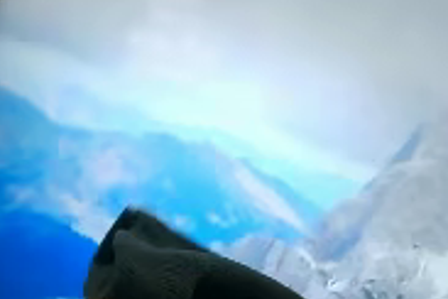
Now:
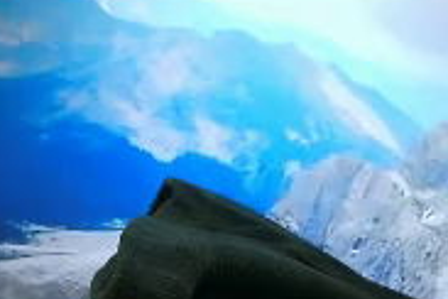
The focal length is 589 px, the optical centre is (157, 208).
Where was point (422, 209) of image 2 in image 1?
[326, 278]
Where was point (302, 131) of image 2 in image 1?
[220, 215]
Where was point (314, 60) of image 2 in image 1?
[228, 155]
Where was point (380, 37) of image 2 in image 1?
[281, 136]
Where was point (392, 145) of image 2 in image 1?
[297, 225]
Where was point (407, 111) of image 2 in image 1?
[307, 196]
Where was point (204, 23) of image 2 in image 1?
[135, 126]
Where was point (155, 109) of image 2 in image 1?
[92, 199]
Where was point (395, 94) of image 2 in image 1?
[296, 182]
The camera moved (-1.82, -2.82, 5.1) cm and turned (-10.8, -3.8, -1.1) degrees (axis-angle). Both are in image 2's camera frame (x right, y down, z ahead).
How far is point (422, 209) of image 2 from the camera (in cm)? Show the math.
In image 1: (326, 278)
Lens distortion: small
Without the rotation = (326, 278) rotated by (10.8, 3.8, 1.1) degrees = (368, 171)
Shift in x = 368 - 422 = -54 px
Pixels from centre = 368 - 157 = 211 px
Depth = (focal length * move right - pixels from centre * move ahead) / shift = (589 * (-1.82) - 211 * 5.1) / (-54) = (-1071.98 - 1076.1) / (-54) = -2148.08 / (-54) = 39.8 cm
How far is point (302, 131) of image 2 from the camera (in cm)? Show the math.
In image 1: (220, 215)
Lens distortion: small
Without the rotation = (220, 215) rotated by (10.8, 3.8, 1.1) degrees = (262, 104)
Shift in x = 262 - 302 = -40 px
Pixels from centre = 262 - 157 = 105 px
Depth = (focal length * move right - pixels from centre * move ahead) / shift = (589 * (-1.82) - 105 * 5.1) / (-40) = (-1071.98 - 535.5) / (-40) = -1607.48 / (-40) = 40.2 cm
